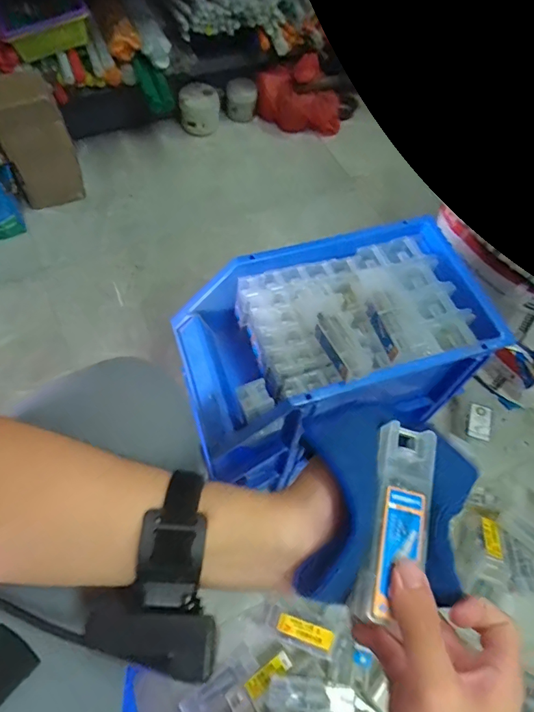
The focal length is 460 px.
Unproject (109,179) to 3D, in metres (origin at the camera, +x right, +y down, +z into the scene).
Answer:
(-0.381, -0.426, 1.103)

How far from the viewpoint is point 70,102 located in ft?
3.388

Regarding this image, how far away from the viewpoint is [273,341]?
0.509 meters

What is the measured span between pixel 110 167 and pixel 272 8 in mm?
507

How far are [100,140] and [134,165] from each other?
109 millimetres

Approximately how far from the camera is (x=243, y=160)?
46.88 inches

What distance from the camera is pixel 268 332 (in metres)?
0.512

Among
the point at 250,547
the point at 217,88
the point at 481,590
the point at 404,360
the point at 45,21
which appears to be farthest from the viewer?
the point at 217,88

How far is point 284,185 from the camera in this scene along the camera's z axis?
117.9 cm

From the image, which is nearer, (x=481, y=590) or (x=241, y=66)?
(x=481, y=590)

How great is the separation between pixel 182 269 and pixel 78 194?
0.320 meters

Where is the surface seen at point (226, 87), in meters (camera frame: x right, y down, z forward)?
(-0.099, -0.656, 1.113)

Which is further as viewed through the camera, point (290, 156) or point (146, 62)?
point (290, 156)

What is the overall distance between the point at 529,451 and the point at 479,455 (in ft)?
0.314

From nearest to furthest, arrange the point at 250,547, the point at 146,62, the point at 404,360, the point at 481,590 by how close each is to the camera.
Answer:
the point at 250,547 < the point at 404,360 < the point at 481,590 < the point at 146,62

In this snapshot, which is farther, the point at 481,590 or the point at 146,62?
the point at 146,62

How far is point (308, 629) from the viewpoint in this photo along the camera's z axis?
645 mm

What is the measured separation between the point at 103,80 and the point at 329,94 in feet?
1.757

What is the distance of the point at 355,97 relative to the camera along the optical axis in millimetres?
1141

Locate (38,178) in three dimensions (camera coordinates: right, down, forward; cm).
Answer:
(-49.7, -38.4, 99.0)

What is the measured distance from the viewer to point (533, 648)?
27.57 inches

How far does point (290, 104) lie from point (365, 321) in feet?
2.828

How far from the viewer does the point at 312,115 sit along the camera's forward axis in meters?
1.167
